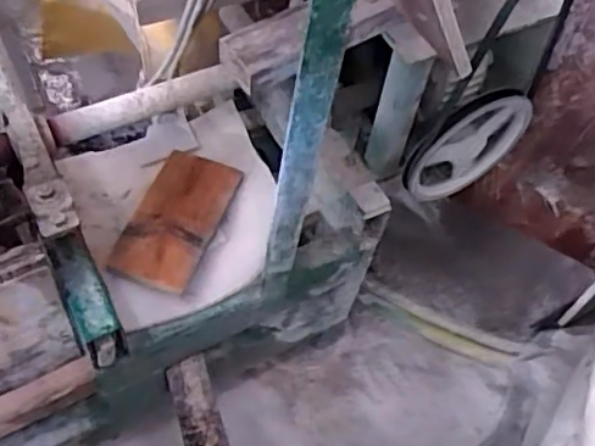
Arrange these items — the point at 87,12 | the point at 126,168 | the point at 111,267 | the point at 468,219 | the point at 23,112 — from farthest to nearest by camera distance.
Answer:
the point at 468,219
the point at 87,12
the point at 126,168
the point at 111,267
the point at 23,112

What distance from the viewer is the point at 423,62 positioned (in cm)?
86.9

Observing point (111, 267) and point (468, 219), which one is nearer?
point (111, 267)

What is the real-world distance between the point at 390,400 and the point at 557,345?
0.369 meters

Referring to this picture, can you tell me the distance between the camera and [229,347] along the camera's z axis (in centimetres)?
121.2

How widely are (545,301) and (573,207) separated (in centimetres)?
22.5

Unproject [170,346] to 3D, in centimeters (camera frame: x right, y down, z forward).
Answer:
(-18.8, 18.2, 100.0)

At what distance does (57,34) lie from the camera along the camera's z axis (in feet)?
4.365

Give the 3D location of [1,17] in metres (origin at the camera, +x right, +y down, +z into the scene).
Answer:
(-0.743, -0.516, 1.688)

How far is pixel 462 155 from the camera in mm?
1038

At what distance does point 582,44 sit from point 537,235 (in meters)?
0.544

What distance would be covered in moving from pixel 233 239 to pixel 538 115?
690 millimetres

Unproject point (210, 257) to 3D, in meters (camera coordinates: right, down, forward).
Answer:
(-0.135, 0.054, 1.049)

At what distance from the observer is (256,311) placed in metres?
1.067

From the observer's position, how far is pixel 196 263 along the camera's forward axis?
0.999m

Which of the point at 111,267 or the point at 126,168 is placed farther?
the point at 126,168

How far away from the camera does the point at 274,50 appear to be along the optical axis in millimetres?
798

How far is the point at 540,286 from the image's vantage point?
5.226ft

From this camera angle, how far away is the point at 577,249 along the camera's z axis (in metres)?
1.589

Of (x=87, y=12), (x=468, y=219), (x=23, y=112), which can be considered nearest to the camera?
(x=23, y=112)

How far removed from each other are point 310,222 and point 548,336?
651 mm

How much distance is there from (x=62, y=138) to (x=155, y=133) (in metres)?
0.301

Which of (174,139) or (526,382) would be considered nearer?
(174,139)
